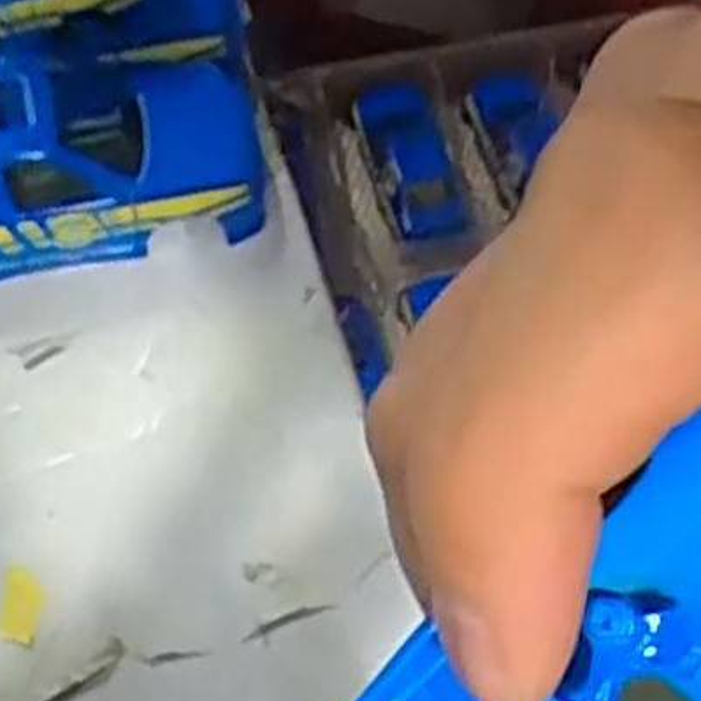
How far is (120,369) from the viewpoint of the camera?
356mm

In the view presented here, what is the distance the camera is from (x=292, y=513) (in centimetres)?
33.0

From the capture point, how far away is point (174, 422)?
34.4 centimetres

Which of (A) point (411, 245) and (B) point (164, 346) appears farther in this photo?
(A) point (411, 245)

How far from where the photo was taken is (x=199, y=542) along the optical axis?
32.8cm

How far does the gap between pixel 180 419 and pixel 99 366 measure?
2.9cm

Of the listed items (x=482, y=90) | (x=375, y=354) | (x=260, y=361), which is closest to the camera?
(x=260, y=361)

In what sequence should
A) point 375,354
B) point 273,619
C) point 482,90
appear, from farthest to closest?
point 482,90, point 375,354, point 273,619

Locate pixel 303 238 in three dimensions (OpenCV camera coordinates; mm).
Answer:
(-14, -31, 381)

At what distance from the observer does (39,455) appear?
341 mm

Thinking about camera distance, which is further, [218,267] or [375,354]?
[375,354]

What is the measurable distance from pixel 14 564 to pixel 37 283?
0.276ft

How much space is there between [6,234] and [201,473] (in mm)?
82

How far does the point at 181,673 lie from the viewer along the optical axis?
0.313 m

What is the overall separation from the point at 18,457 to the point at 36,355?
0.033m

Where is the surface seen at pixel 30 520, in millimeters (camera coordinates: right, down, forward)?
(-80, 42, 330)

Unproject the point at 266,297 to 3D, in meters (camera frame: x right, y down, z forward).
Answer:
(-0.023, -0.014, 0.370)

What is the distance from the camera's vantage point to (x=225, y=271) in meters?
0.373

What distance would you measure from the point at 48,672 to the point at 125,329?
98mm

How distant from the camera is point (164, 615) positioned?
1.049 feet

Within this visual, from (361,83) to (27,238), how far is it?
2.103 ft

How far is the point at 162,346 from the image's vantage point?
0.359m
